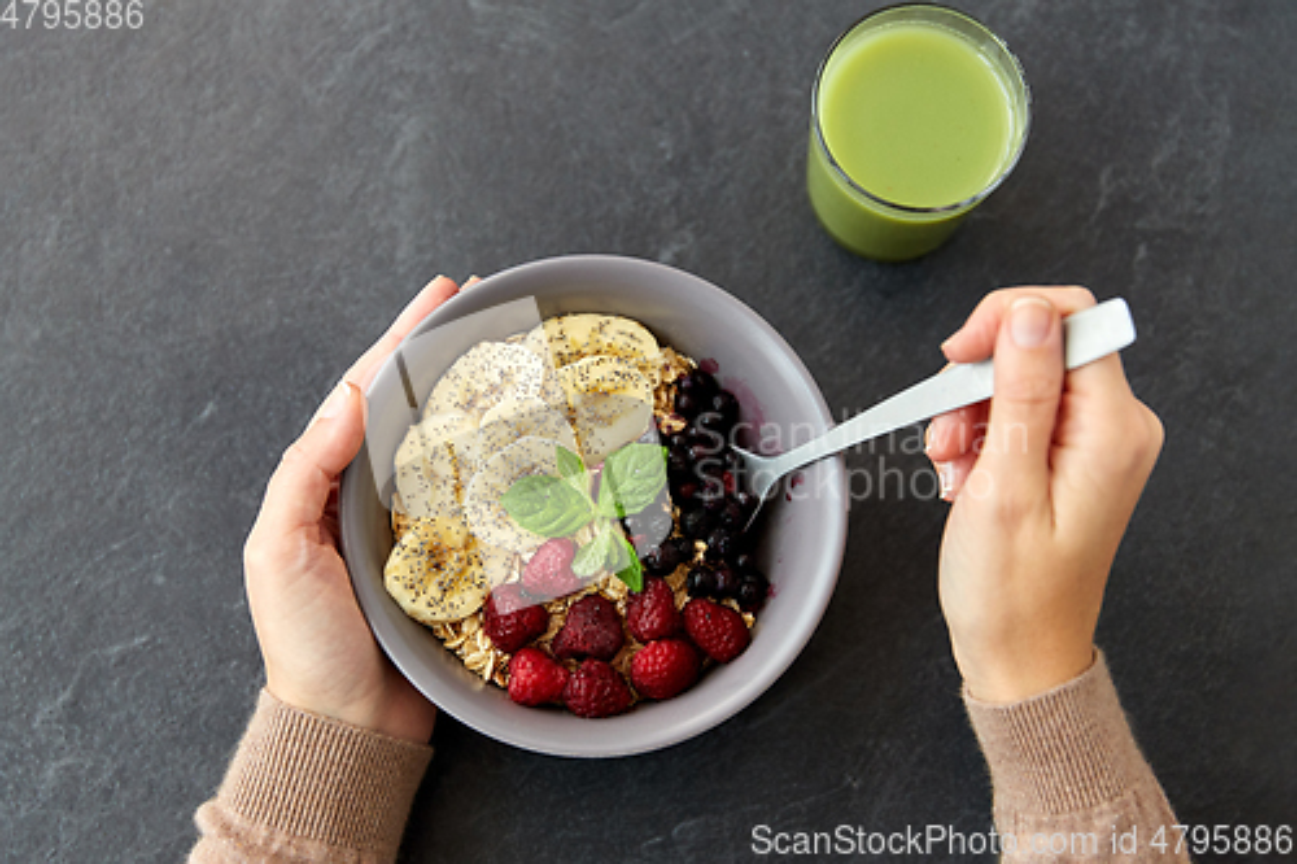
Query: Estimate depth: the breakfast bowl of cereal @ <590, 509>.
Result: 41.7 cm
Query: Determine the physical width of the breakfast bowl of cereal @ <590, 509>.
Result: 16.5 cm
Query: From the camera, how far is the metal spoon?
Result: 37.4 cm
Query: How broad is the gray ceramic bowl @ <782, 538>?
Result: 16.1 cm
